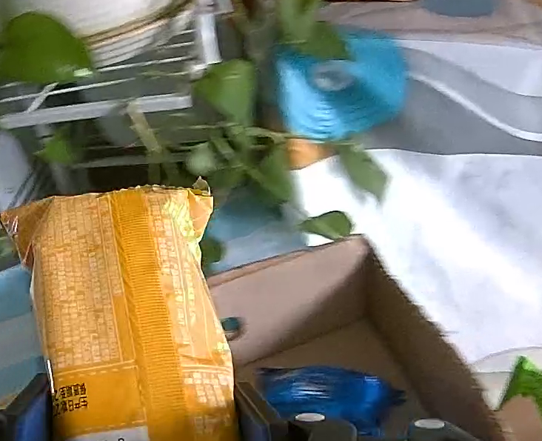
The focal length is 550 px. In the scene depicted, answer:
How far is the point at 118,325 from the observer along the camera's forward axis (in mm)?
121

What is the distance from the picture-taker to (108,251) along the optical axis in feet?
0.435

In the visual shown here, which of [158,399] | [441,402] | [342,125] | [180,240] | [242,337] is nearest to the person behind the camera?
[158,399]

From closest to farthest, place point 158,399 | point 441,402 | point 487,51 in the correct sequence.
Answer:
point 158,399 → point 441,402 → point 487,51

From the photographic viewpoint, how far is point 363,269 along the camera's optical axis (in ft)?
1.077

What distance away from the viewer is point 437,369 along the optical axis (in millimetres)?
280

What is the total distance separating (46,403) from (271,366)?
0.764 feet

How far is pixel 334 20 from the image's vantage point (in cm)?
41.5

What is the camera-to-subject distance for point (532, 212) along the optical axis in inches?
18.57

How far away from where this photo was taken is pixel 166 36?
1.188ft

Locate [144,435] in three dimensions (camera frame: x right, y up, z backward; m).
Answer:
(-0.026, -0.046, -0.109)

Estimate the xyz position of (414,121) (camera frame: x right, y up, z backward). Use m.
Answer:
(0.116, 0.077, -0.422)

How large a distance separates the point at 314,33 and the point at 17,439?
0.347 m

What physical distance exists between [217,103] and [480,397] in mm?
215

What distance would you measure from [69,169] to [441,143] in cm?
44.3

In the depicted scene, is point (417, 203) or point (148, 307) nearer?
point (148, 307)

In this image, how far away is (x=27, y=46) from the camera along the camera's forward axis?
10.73 inches

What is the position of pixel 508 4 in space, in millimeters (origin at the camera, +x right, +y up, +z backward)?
(220, 188, -431)

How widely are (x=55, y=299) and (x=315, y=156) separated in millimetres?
331

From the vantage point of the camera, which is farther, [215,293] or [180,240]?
[215,293]

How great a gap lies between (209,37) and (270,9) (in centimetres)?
7.6

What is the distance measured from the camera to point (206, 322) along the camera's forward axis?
0.130 meters

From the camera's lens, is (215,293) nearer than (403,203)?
Yes
